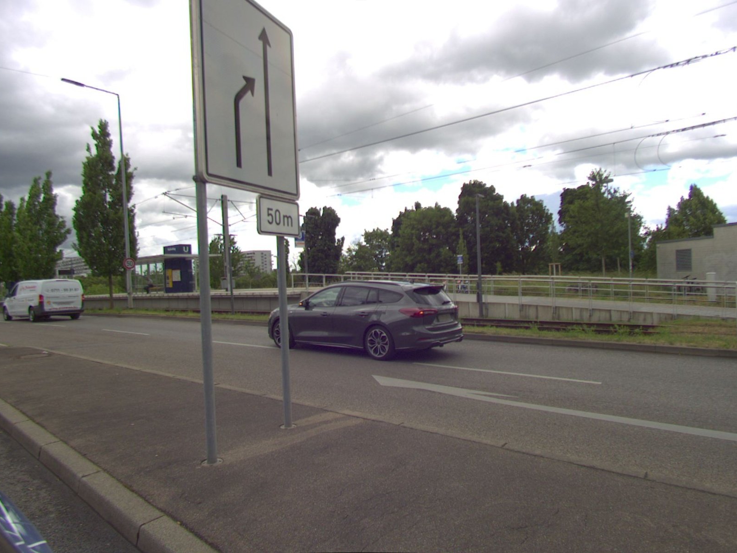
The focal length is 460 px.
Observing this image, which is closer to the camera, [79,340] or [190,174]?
[190,174]

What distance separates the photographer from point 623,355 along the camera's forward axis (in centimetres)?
848

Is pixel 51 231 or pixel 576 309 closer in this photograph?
pixel 576 309

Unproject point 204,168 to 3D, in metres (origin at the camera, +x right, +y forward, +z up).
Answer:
(-1.15, 3.21, 0.74)

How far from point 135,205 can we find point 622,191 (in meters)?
30.3

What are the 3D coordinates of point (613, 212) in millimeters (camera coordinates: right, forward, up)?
(18081, 34027, 4613)

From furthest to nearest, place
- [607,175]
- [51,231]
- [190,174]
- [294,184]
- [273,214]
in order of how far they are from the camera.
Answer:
[51,231] → [607,175] → [294,184] → [273,214] → [190,174]

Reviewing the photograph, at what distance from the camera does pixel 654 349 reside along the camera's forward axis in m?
8.80

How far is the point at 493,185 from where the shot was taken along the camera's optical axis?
45794 mm

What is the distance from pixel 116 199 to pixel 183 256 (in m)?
8.16

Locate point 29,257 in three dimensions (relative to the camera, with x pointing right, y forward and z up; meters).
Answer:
(-23.32, 31.39, 1.28)

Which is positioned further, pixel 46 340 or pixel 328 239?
pixel 328 239

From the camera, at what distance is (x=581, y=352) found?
354 inches

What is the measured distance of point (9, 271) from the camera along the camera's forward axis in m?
34.5

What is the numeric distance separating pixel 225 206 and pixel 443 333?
26.4 meters

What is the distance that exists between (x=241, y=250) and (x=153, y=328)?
3874 centimetres

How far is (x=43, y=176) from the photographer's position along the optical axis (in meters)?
33.2

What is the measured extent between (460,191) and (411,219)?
18.2 feet

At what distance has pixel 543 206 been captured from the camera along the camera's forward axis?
4708cm

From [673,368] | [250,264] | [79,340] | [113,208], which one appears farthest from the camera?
[250,264]

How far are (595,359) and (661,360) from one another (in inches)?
40.3

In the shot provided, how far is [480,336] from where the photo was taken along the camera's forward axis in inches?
313

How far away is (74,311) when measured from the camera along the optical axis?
20.0m
